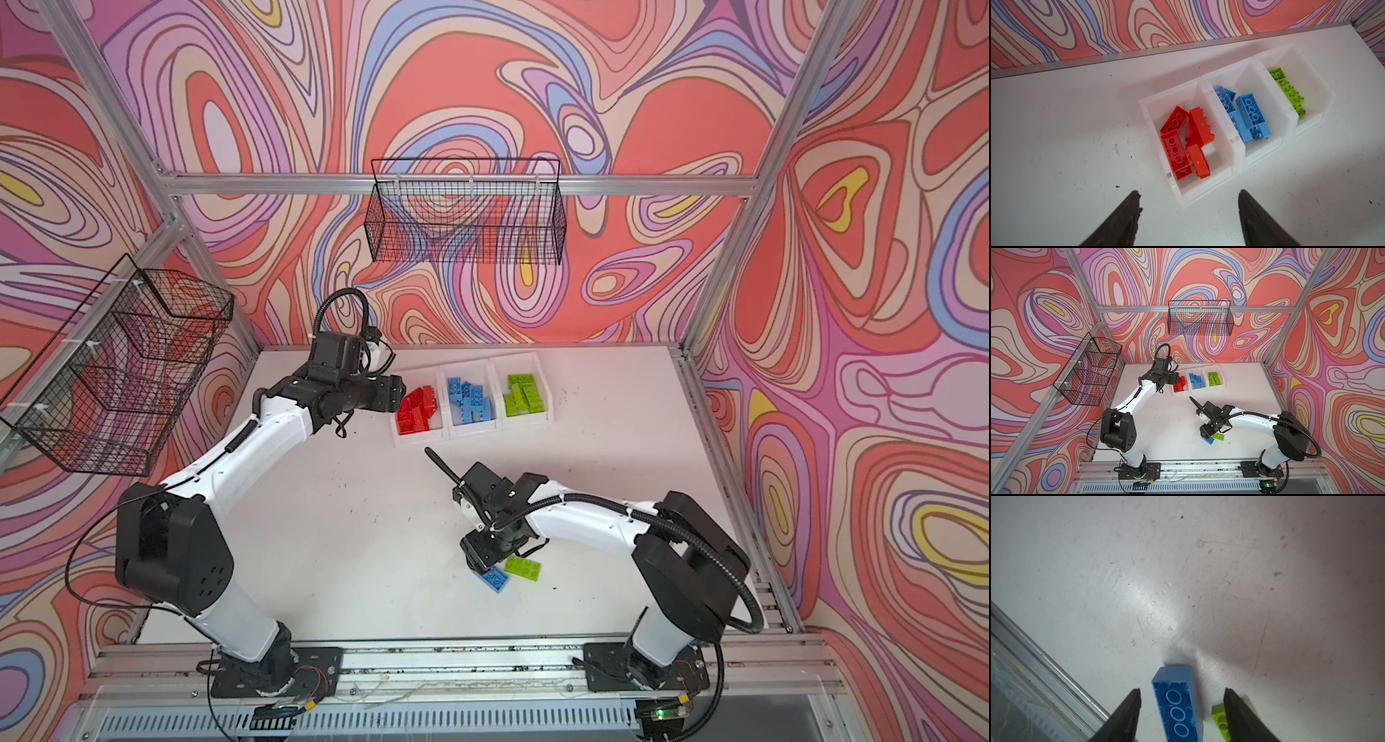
pointing at the upturned blue rectangular plastic brick seen at (1178,708): required horizontal and vertical move
Use inches.
left 0.0 and down 1.0
In the direction the fingers point, how far is the upturned blue rectangular plastic brick seen at (1178,708) ahead of the jaws (inches)? Leave out the unit.
0.3
